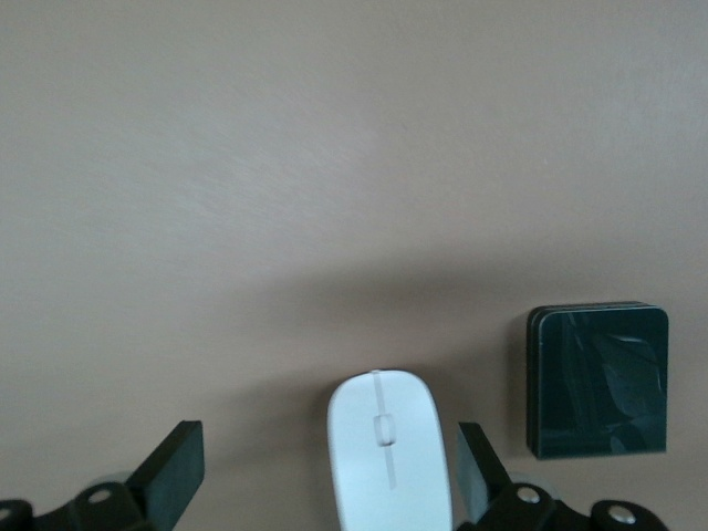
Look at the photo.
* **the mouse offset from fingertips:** 24 millimeters right; 30 millimeters down; 60 millimeters forward
